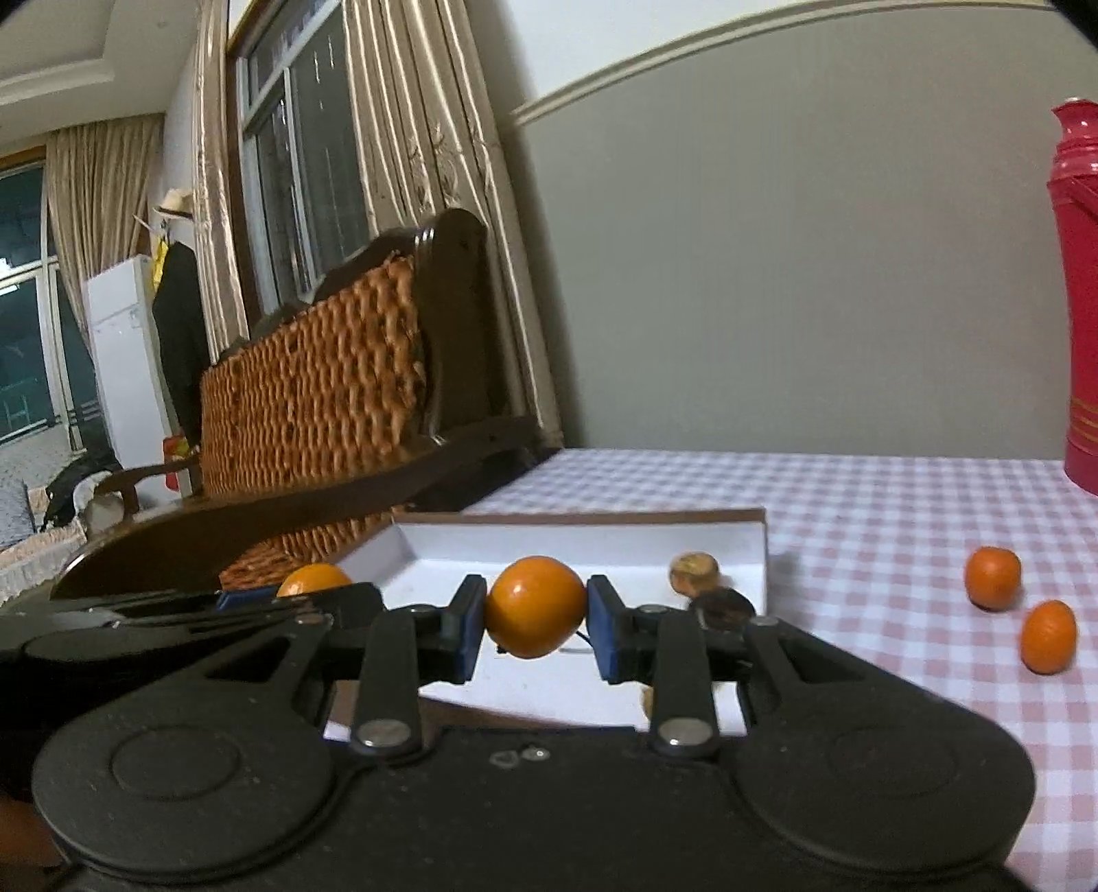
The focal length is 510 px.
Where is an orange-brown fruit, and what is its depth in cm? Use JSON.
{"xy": [535, 605], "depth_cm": 12.9}
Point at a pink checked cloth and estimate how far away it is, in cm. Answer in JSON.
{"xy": [875, 540], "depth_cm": 32.7}
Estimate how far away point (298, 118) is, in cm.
126.9
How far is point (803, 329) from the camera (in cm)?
53.2
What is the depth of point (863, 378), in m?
0.498
